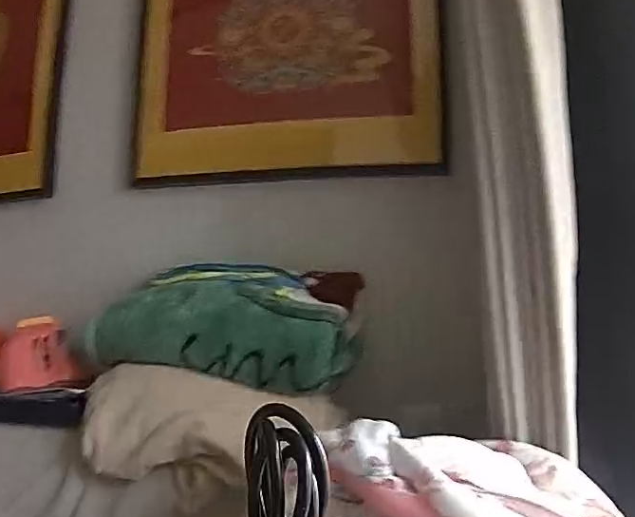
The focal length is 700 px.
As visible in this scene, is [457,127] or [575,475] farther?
[457,127]

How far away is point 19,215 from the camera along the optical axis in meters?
1.646

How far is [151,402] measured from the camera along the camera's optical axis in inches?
46.68

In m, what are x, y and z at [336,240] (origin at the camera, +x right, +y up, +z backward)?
(0.039, 0.036, -1.443)

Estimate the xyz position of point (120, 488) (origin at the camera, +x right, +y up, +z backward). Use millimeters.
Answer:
(-363, -414, -1215)

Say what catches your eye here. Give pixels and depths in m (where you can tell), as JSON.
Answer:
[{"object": "green blanket", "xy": [229, 329], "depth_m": 1.207}, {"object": "beige cushion", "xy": [154, 424], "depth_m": 1.167}, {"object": "beige sofa", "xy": [3, 488], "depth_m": 1.284}, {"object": "coiled black USB cable", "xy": [283, 499]}, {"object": "pink floral quilt", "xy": [486, 509], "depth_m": 0.674}]

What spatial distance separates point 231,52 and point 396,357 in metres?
0.767

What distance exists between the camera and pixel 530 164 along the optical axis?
0.993 meters

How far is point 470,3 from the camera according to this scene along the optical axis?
1100 millimetres

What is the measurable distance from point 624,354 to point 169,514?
810 millimetres

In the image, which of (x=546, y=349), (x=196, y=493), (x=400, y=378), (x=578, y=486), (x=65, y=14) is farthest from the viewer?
(x=65, y=14)

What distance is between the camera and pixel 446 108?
1.422 meters

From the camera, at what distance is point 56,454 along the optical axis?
4.166 ft

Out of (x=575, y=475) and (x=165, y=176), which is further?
(x=165, y=176)

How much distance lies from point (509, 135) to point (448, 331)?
471mm

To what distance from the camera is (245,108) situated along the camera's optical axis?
5.017 feet

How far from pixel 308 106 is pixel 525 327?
2.419 feet

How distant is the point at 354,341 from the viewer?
4.309 ft
